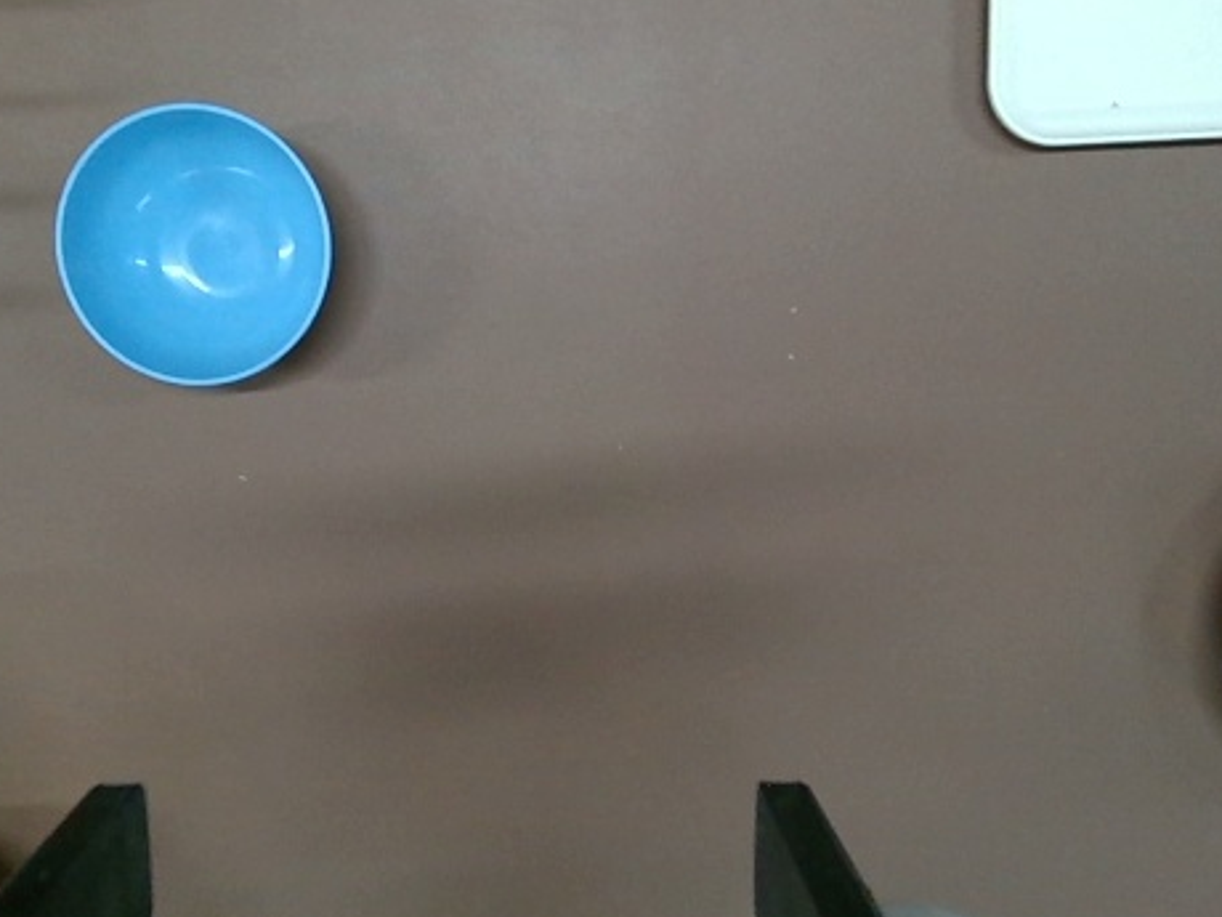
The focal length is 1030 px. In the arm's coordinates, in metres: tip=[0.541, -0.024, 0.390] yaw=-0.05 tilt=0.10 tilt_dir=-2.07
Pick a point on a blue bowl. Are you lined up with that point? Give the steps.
Blue bowl: pixel (189, 216)
Going straight down, the gripper lands at: (535, 400)
Error right in the picture ≈ -0.176 m
Error up in the picture ≈ 0.099 m
Picture right, in the arm's axes = (cos(yaw), sin(yaw)) = (cos(-0.05), sin(-0.05)) = (0.999, -0.050)
Picture up, in the arm's axes = (-sin(yaw), cos(yaw)) = (0.050, 0.999)
Move = error right · picture right + error up · picture up = -0.176 · (0.999, -0.050) + 0.099 · (0.050, 0.999) = (-0.171, 0.108) m
Goal = tip + move = (0.541, -0.024) + (-0.171, 0.108) = (0.370, 0.084) m
Length of the move = √((-0.171)² + 0.108²) = 0.202 m
Lined up (within 0.02 m)? 0.202 ≥ 0.02, so no
